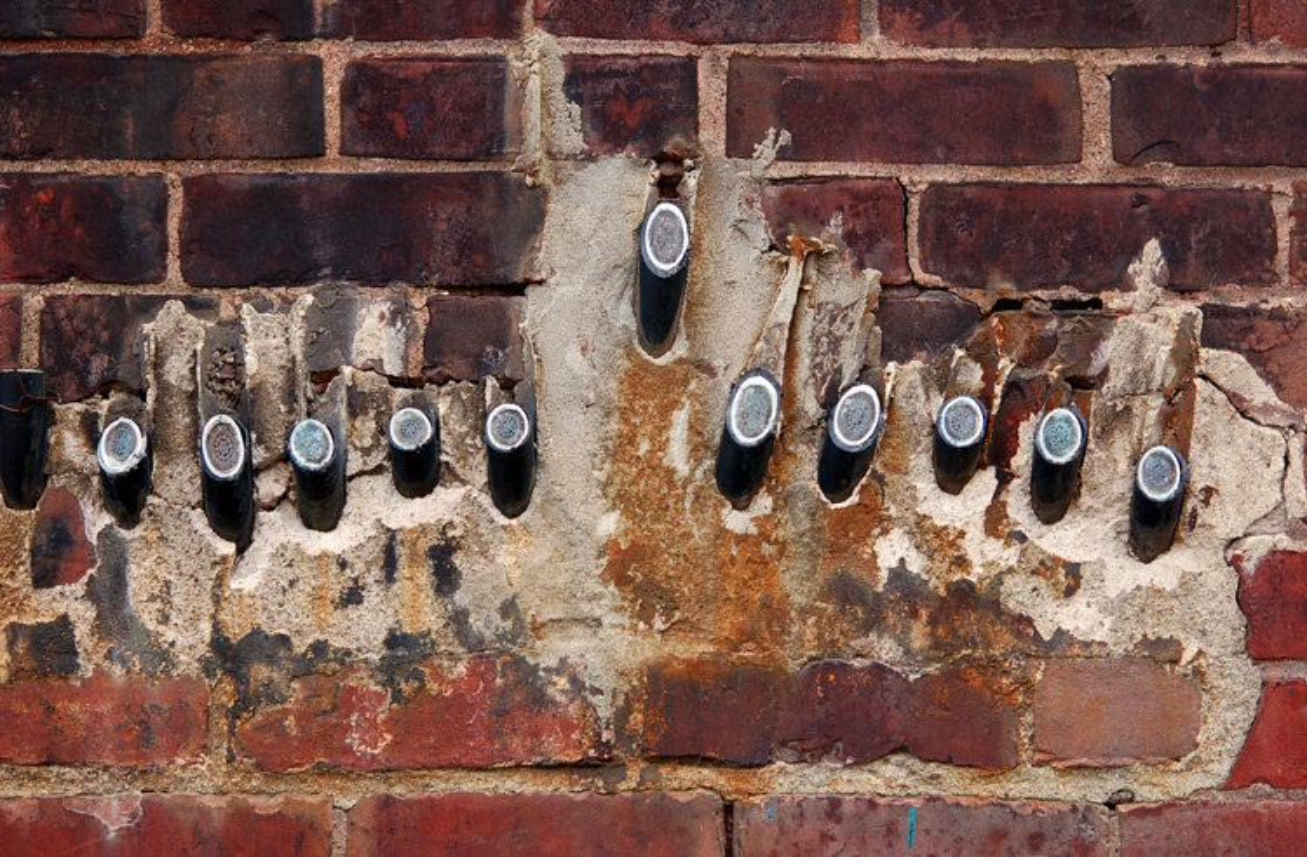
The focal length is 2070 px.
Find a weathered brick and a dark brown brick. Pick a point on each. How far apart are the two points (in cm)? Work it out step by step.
Weathered brick: pixel (821, 713), depth ≈ 112.5 cm
Dark brown brick: pixel (424, 722), depth ≈ 112.3 cm
Difference in the image plane ≈ 21.6 cm
Depth difference = 112.5 − 112.3 = 0.2 cm
Total distance = √(difference in the image plane² + depth difference²) = √(21.6² + 0.2²) = 21.6 cm
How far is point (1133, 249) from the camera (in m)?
1.129
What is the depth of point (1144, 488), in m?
1.098
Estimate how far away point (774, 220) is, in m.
1.126
